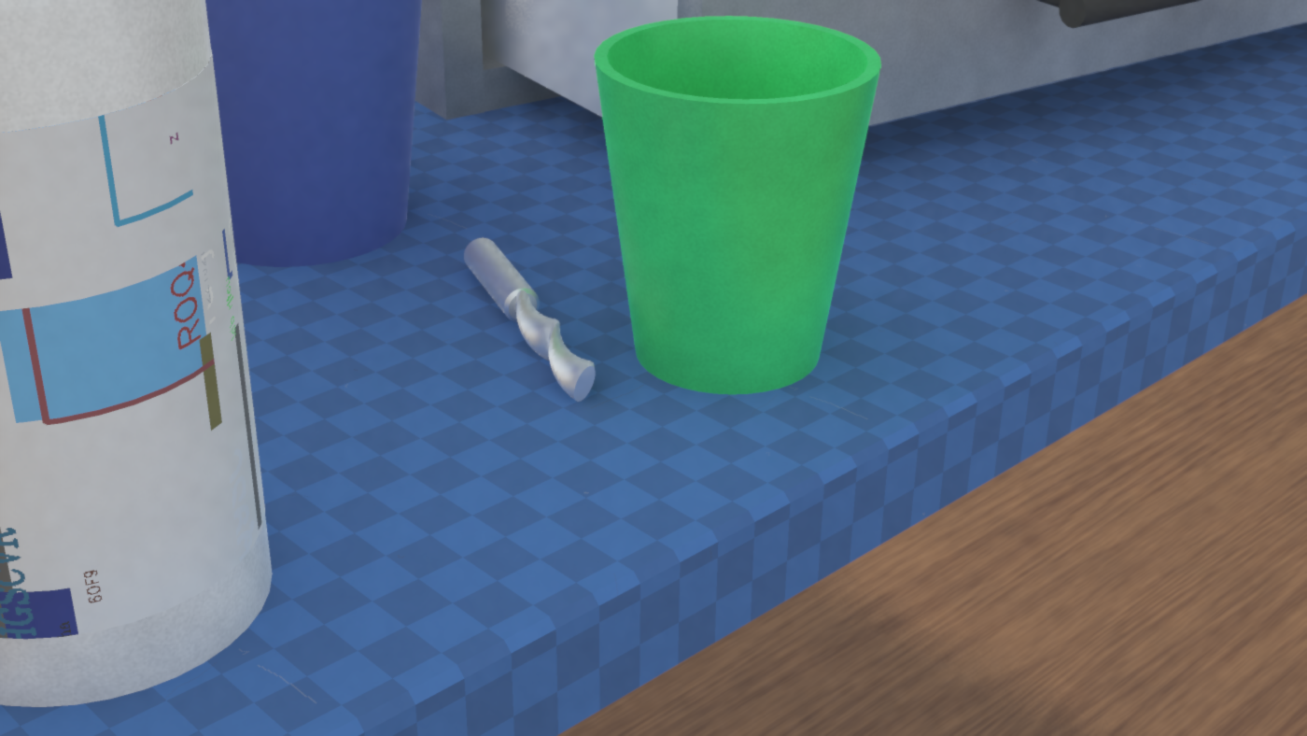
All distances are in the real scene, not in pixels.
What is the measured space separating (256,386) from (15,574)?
124mm

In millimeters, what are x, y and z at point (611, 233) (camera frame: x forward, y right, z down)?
(488, -12, -39)

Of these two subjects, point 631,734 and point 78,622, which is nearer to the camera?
point 78,622

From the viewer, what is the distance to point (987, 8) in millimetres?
531

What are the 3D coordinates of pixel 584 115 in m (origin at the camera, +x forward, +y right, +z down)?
(0.578, -0.024, -0.087)

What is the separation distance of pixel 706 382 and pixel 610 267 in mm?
76

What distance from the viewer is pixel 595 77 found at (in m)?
0.53

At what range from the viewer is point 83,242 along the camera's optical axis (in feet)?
0.86

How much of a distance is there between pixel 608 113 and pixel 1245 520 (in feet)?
4.29

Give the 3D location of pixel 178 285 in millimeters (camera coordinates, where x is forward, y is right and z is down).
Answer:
(280, -79, -14)

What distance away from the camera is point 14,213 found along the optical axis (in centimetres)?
25.7

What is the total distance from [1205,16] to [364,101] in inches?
12.30

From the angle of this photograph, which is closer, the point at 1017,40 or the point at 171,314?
the point at 171,314

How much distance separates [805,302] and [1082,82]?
0.27 meters

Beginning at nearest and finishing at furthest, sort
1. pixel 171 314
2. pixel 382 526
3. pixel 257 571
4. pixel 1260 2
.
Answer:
1. pixel 171 314
2. pixel 257 571
3. pixel 382 526
4. pixel 1260 2

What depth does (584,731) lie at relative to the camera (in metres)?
1.28

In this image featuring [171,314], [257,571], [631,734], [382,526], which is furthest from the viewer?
[631,734]

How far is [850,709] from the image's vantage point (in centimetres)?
130.6

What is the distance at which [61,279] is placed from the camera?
0.26 metres

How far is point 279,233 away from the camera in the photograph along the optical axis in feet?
1.51

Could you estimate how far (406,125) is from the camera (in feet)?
1.54

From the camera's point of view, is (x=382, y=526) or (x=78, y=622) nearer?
(x=78, y=622)
